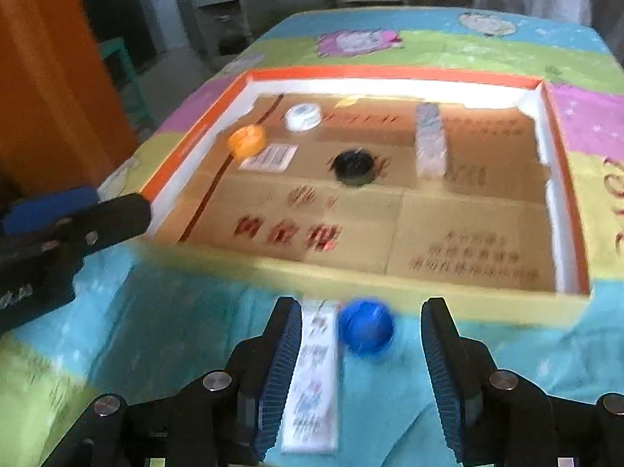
In the photo, the blue cap at (x=366, y=326) appears, relative to the orange cap at (x=247, y=140), more to the right.
toward the shallow orange-rimmed box at (x=389, y=75), the camera-relative depth direction for the blue cap at (x=366, y=326): farther
The vertical direction in the picture that takes the blue cap at (x=366, y=326) to the black cap at (x=352, y=165) is up.
